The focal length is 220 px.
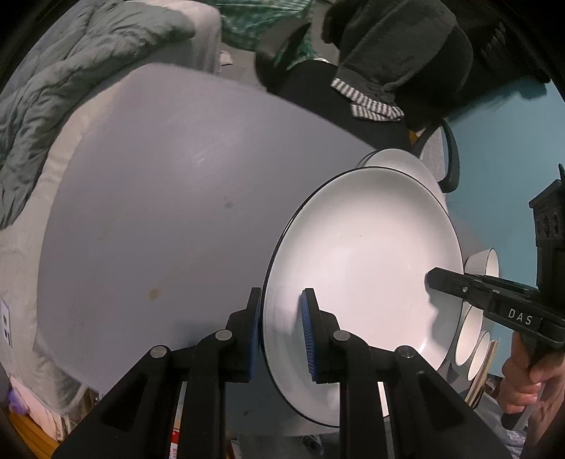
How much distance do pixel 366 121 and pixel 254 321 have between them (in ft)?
2.06

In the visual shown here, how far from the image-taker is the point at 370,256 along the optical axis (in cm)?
14.1

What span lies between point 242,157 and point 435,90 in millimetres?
676

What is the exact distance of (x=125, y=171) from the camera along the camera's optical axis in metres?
0.16

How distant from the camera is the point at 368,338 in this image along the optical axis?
0.14m

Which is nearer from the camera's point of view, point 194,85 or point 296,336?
point 296,336

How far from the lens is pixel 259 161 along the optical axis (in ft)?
0.65

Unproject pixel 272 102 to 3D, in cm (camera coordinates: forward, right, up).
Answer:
(20.4, -1.0, 14.9)

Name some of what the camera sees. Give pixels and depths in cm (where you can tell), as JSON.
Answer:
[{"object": "grey table", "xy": [170, 198], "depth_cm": 17.1}, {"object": "grey quilt", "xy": [53, 81]}]

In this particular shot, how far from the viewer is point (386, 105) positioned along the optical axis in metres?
0.52

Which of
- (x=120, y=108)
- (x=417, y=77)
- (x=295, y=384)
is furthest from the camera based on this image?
(x=417, y=77)

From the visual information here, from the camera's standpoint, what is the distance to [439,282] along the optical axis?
0.14 meters

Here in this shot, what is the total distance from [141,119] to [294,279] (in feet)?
0.69

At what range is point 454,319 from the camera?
0.13 metres

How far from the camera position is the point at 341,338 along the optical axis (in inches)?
3.04

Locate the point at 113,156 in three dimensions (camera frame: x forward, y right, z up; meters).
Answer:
(0.152, -0.163, 0.079)

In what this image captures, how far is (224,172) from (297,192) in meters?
0.07
